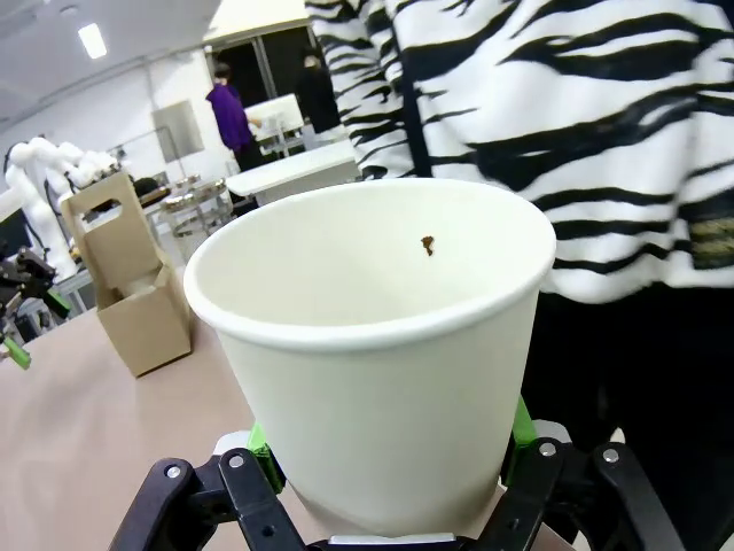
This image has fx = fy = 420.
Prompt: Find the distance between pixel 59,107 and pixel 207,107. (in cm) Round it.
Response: About 219 cm.

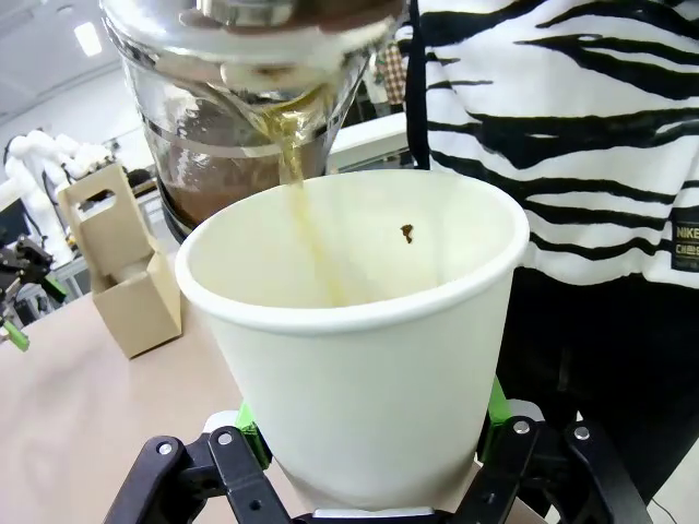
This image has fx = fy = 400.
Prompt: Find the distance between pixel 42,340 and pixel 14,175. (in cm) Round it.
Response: About 154 cm.

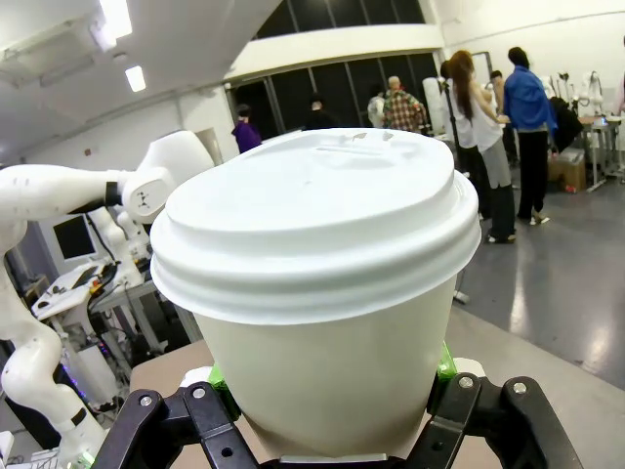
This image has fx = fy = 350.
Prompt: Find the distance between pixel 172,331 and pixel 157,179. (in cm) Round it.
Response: About 218 cm.

